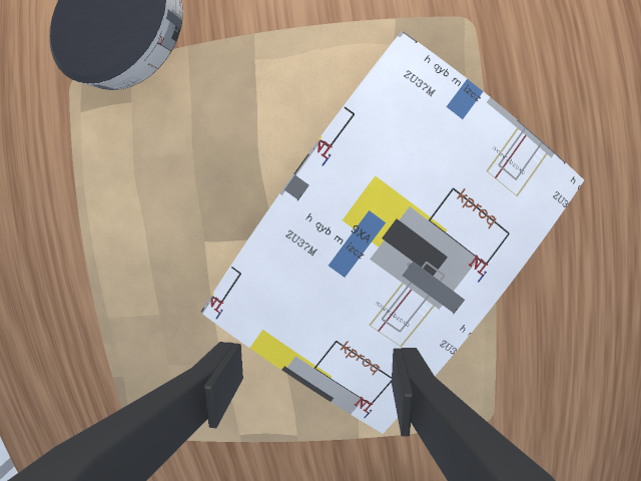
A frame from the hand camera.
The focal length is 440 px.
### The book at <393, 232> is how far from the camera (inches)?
Maybe 9.2 inches.

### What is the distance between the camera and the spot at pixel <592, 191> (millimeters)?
I'd say 237 millimeters.

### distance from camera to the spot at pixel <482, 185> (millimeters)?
About 225 millimeters.

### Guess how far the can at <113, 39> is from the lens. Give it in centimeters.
I'd say 21.2 centimeters.

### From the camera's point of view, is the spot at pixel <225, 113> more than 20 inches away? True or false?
False.

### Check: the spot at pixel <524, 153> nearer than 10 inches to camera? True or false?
True.

